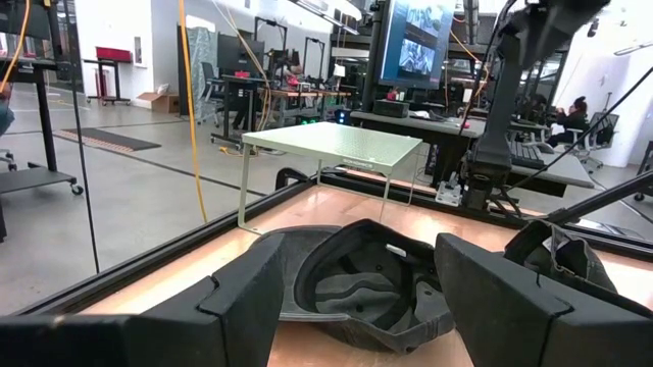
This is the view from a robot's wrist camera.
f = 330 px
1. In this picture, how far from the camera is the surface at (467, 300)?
The estimated depth of the surface at (467, 300) from the camera is 0.3 feet.
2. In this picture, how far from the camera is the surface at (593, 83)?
The estimated depth of the surface at (593, 83) from the camera is 14.9 feet.
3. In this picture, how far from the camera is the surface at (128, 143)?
The estimated depth of the surface at (128, 143) from the camera is 13.6 feet.
